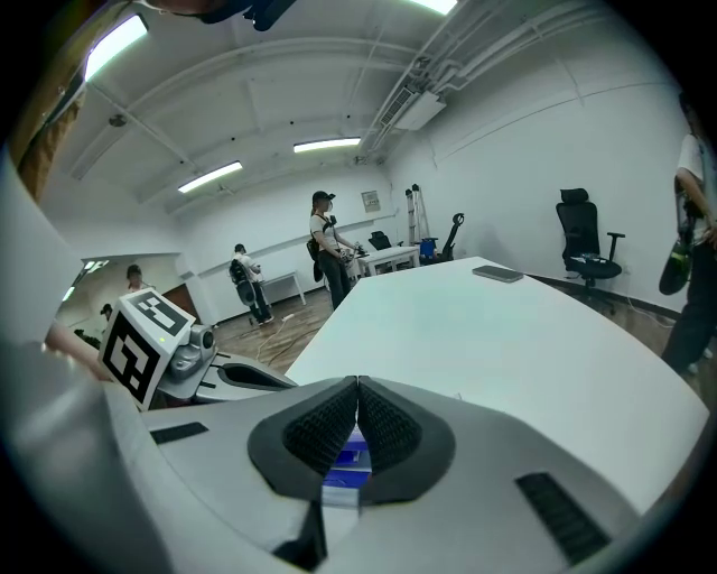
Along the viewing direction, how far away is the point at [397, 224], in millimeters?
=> 4679 mm.
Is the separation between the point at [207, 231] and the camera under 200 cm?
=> No.
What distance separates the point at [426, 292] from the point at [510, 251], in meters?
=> 2.639 m.
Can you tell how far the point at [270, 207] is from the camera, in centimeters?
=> 362.2 cm.
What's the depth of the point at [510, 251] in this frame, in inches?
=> 79.2 in.
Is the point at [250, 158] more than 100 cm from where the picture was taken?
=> Yes.
